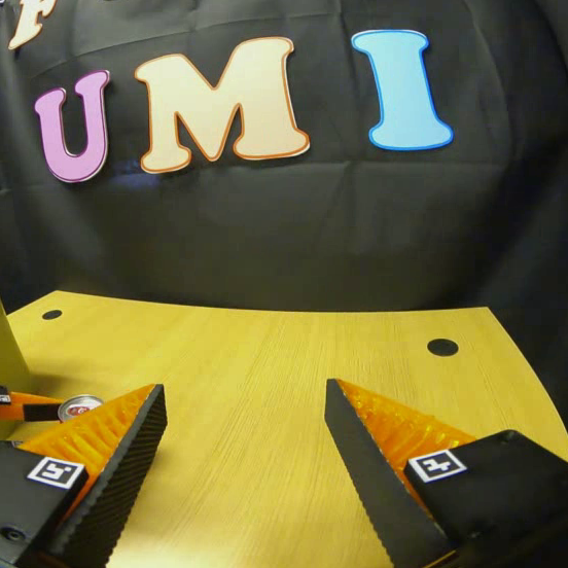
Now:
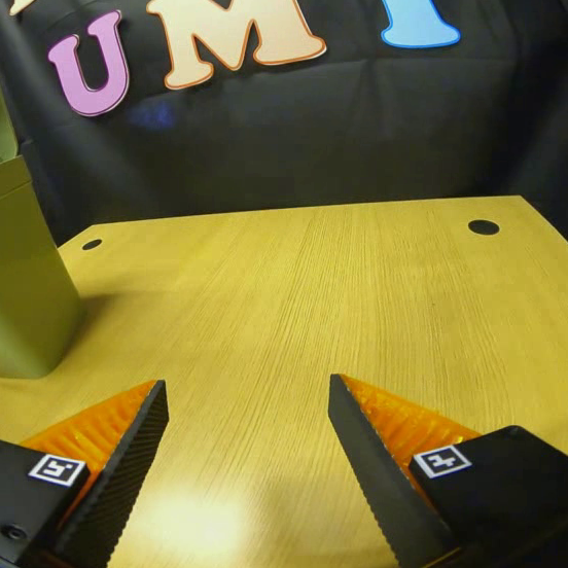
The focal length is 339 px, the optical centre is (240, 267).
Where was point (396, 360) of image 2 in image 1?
[320, 497]
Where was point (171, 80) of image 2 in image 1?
[147, 162]
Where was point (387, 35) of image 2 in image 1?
[375, 134]
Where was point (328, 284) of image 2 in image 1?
[270, 408]
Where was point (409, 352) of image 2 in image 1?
[334, 489]
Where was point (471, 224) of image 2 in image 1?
[431, 344]
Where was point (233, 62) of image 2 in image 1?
[211, 151]
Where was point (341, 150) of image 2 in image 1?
[308, 256]
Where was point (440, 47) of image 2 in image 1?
[429, 150]
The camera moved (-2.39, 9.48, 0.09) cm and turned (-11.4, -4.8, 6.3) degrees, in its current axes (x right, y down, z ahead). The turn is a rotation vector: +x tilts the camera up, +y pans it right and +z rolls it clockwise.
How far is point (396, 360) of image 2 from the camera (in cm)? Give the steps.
Match in image 1: (320, 497)
Lens distortion: too large to triangulate
Depth by eye ≈ 29.9 cm
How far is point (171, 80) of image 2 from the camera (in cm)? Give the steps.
Match in image 1: (147, 162)
Lens distortion: too large to triangulate
Depth by eye ≈ 61.8 cm
